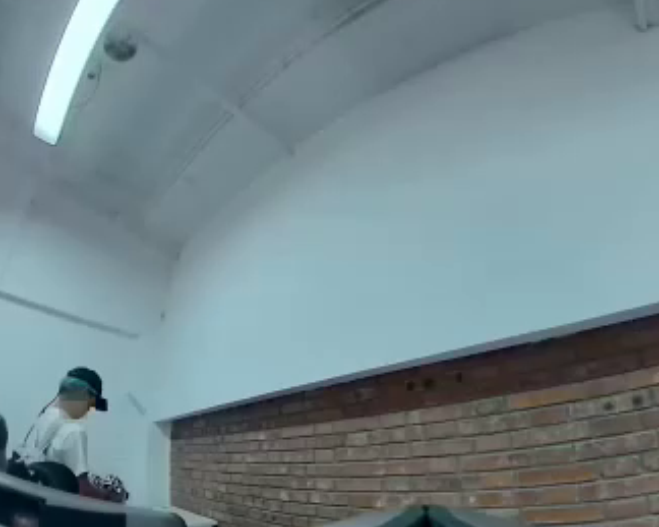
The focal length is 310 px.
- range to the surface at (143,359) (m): 2.655
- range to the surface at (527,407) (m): 0.698
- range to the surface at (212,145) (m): 2.434
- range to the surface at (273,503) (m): 1.220
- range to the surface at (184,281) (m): 2.881
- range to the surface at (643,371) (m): 0.514
